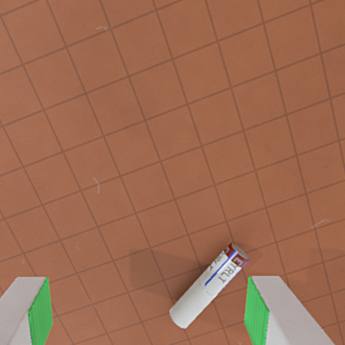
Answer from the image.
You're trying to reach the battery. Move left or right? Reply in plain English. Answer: To reach the battery, the hand has to go right.
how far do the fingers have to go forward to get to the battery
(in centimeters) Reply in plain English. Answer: The fingertips would draw level with the battery after a forward move of 3 cm.
